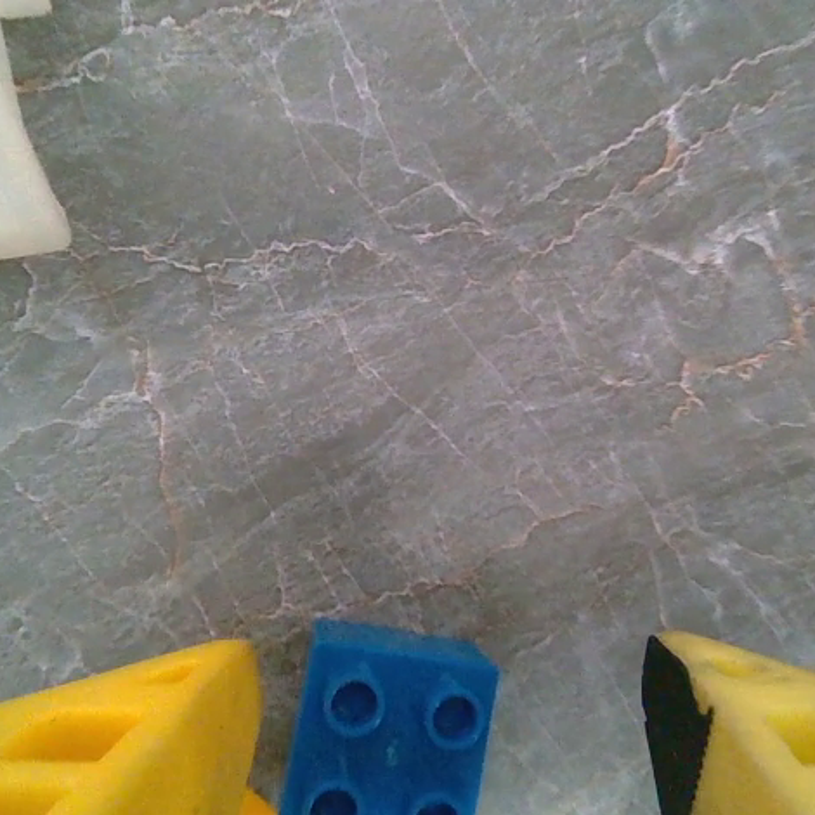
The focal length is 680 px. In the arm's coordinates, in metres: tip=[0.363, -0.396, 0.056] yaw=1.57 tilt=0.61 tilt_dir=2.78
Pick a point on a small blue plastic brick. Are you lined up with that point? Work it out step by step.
Small blue plastic brick: at (387, 758)
Spot straight below the gripper: (421, 642)
Error right in the picture ≈ -0.006 m
Error up in the picture ≈ -0.017 m
Picture right, in the arm's axes = (cos(yaw), sin(yaw)) = (cos(1.57), sin(1.57)) = (0.001, 1.000)
Picture up, in the arm's axes = (-sin(yaw), cos(yaw)) = (-1.000, 0.001)
Move = error right × picture right + error up × picture up = -0.006 × (0.001, 1.000) + (-0.017) × (-1.000, 0.001) = (0.017, -0.006) m
New position = tip + move = (0.363, -0.396) + (0.017, -0.006) = (0.380, -0.402) m
Distance to move = √(0.017² + (-0.006)²) = 0.018 m
Lined up (within 0.02 m)? 0.018 < 0.02, so yes
